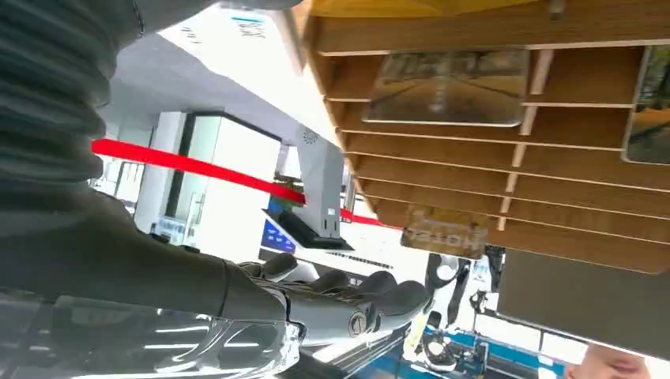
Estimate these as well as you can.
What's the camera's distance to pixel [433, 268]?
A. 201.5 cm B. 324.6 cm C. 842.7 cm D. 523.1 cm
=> A.
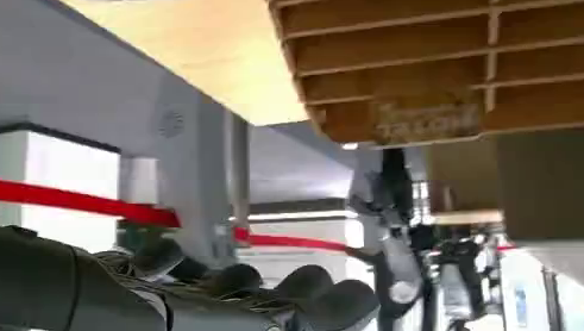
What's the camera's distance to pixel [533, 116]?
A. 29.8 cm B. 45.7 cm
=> A.
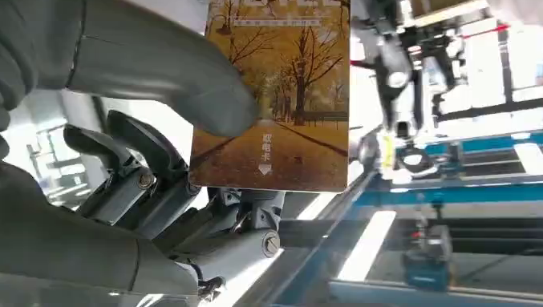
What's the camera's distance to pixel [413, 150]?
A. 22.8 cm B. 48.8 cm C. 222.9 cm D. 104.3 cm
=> C.
